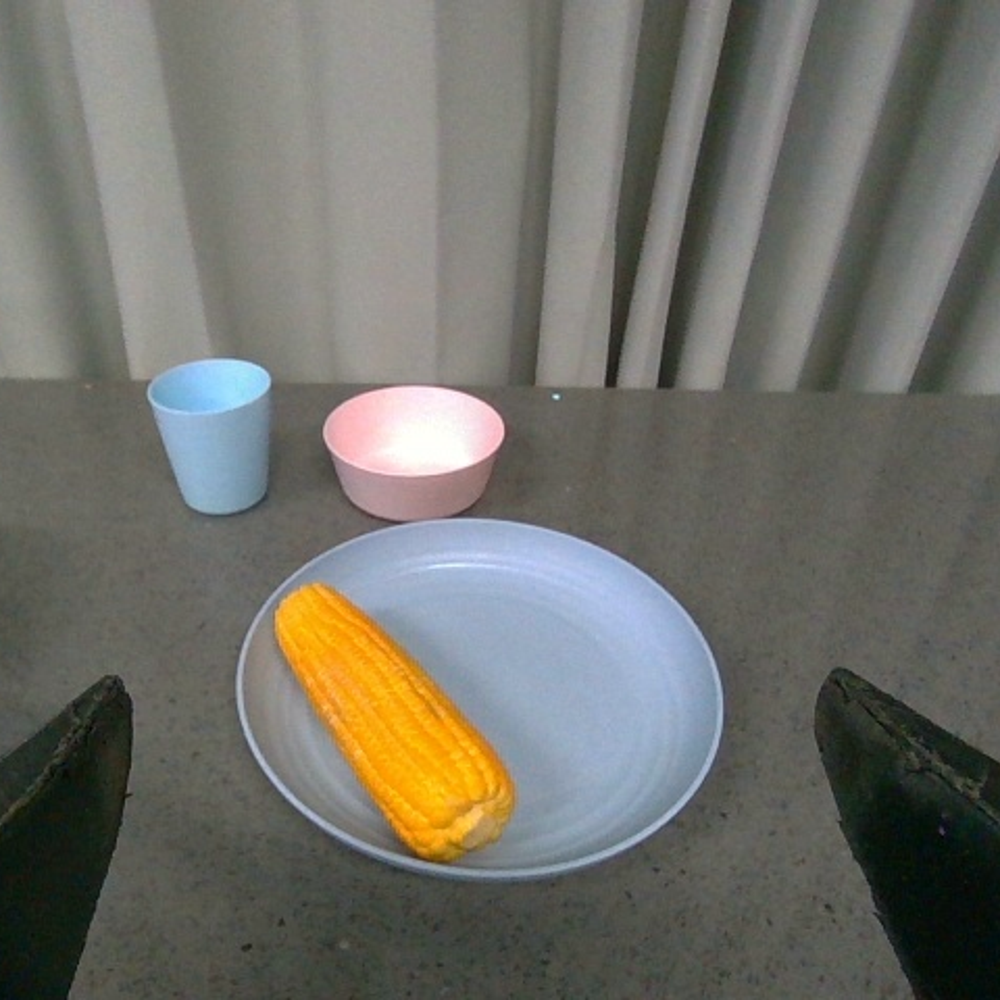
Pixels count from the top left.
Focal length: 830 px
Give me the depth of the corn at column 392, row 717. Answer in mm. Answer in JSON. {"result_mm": 341}
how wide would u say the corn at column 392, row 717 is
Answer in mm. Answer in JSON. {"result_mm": 49}
